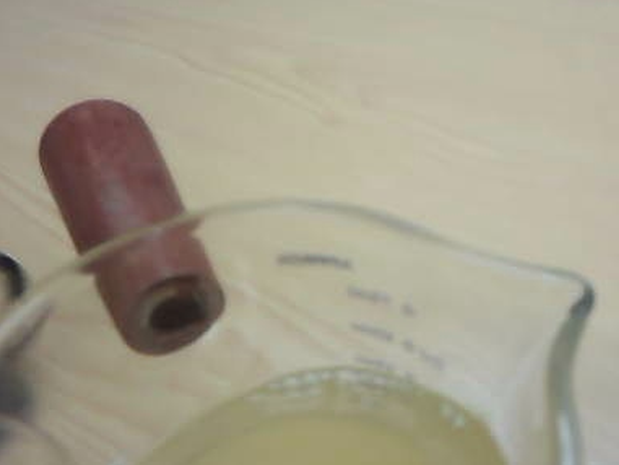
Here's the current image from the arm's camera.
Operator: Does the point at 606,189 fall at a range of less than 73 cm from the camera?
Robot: Yes.
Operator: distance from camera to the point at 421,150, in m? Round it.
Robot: 0.34 m.
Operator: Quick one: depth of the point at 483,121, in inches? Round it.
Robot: 14 in.
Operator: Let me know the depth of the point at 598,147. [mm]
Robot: 320 mm.
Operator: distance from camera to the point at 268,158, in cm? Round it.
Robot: 36 cm.
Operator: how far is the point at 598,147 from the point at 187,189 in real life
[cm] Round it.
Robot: 19 cm.
